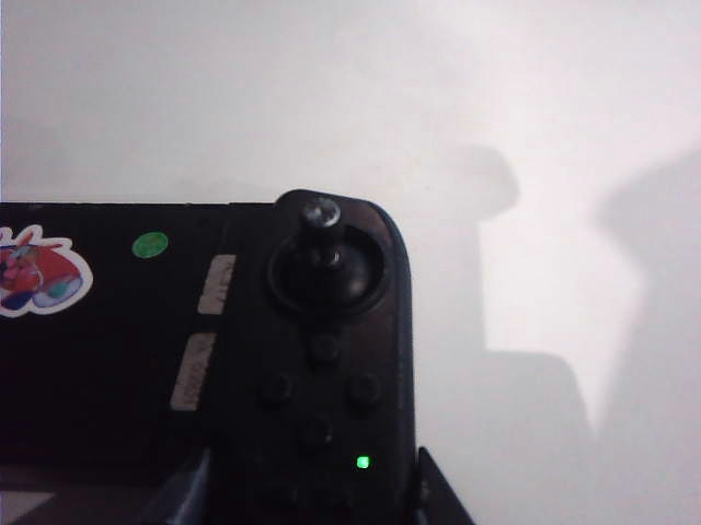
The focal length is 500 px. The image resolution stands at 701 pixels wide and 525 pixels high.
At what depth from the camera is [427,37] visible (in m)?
0.239

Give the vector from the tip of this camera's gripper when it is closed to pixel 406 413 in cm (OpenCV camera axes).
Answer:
(1.9, -0.7, 0.3)

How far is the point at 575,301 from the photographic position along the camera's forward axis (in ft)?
0.516

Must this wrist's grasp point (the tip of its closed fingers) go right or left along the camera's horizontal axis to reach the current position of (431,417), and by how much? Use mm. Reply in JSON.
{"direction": "right", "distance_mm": 30}

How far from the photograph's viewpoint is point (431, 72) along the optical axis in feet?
0.736

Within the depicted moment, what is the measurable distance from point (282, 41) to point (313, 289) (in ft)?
0.570

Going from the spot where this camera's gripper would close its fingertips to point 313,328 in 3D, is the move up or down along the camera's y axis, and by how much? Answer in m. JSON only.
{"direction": "up", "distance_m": 0.022}

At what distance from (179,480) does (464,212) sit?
0.424 ft

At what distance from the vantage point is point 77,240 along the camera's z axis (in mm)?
146

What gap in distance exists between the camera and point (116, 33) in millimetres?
253

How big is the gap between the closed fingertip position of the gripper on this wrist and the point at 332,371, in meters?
0.017

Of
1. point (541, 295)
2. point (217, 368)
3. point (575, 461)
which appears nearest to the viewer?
point (217, 368)

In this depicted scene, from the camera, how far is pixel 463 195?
0.184 metres

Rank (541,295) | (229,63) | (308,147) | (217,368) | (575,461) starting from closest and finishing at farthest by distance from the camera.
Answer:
(217,368)
(575,461)
(541,295)
(308,147)
(229,63)

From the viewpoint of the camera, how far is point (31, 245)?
14.6 centimetres

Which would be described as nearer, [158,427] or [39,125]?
[158,427]

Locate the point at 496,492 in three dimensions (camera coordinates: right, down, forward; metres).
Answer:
(0.036, 0.059, 0.128)

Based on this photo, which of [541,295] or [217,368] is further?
[541,295]

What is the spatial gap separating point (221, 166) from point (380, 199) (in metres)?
0.066

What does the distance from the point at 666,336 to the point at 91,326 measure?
0.529 feet

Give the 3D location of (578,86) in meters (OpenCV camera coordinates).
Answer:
(0.095, -0.074, 0.213)

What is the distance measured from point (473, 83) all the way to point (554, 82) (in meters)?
0.034

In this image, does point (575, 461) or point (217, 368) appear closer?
point (217, 368)

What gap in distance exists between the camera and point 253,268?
0.124 metres

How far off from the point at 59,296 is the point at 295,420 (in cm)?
7.9

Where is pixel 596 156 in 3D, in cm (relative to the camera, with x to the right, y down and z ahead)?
(9.1, -4.0, 19.1)

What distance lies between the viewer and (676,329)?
0.150 m
